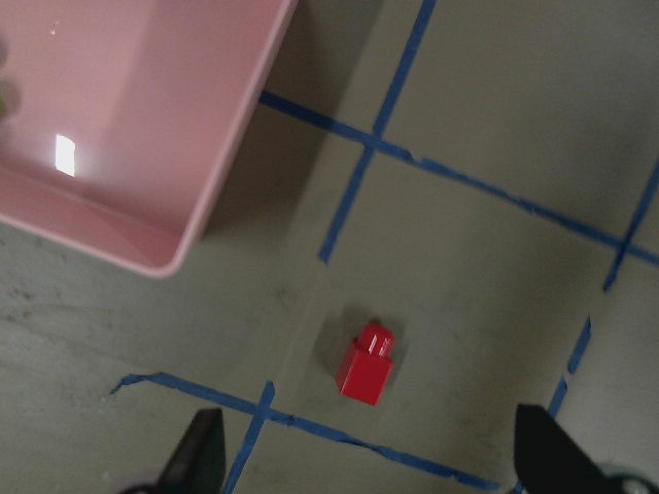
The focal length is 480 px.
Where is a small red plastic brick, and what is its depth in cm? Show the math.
Location: (367, 365)
Endpoints: (354, 397), (383, 326)
Apparent span = √((383 - 354)² + (397 - 326)²) = 77 px
Physical span ≈ 5.9 cm
Distance from the camera = focal length × physical span / apparent span = 480 × 5.9 / 77 = 36.8 cm
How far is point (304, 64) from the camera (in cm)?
36.8
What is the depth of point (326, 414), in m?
0.398
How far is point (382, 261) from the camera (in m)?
0.390
